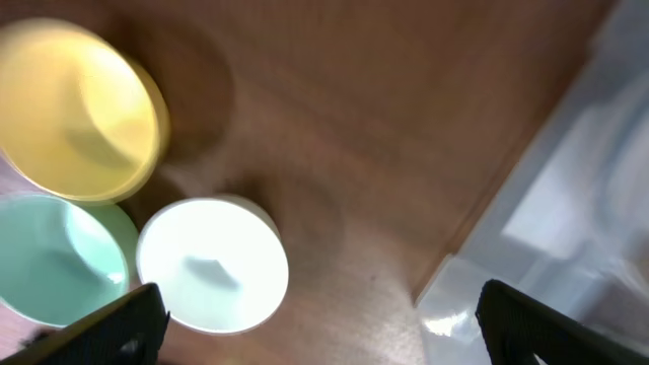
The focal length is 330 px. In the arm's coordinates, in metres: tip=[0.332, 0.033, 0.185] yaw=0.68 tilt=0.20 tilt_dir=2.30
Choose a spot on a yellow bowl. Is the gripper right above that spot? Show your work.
Yellow bowl: pixel (84, 120)
Where the gripper would land: (325, 166)
Gap right in the image ~ -0.202 m
Gap up in the image ~ 0.038 m
Image right, in the arm's axes = (cos(yaw), sin(yaw)) = (cos(0.68), sin(0.68)) = (0.778, 0.629)
Image up, in the arm's axes = (-sin(yaw), cos(yaw)) = (-0.629, 0.778)
Move = gap right * image right + gap up * image up = -0.202 * (0.778, 0.629) + 0.038 * (-0.629, 0.778) = (-0.181, -0.097) m
New position = tip + move = (0.332, 0.033) + (-0.181, -0.097) = (0.151, -0.064) m
Distance to move = sqrt((-0.181)**2 + (-0.097)**2) = 0.205 m
Lined up (within 0.02 m)? 0.205 >= 0.02, so no
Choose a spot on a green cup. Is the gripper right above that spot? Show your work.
Green cup: pixel (68, 242)
Where the gripper would land: (325, 166)
Gap right in the image ~ -0.241 m
Gap up in the image ~ -0.077 m
Image right, in the arm's axes = (cos(yaw), sin(yaw)) = (cos(0.68), sin(0.68)) = (0.778, 0.629)
Image up, in the arm's axes = (-sin(yaw), cos(yaw)) = (-0.629, 0.778)
Move = gap right * image right + gap up * image up = -0.241 * (0.778, 0.629) + (-0.077) * (-0.629, 0.778) = (-0.139, -0.211) m
New position = tip + move = (0.332, 0.033) + (-0.139, -0.211) = (0.193, -0.178) m
Distance to move = sqrt((-0.139)**2 + (-0.211)**2) = 0.253 m
Lined up (within 0.02 m)? 0.253 >= 0.02, so no
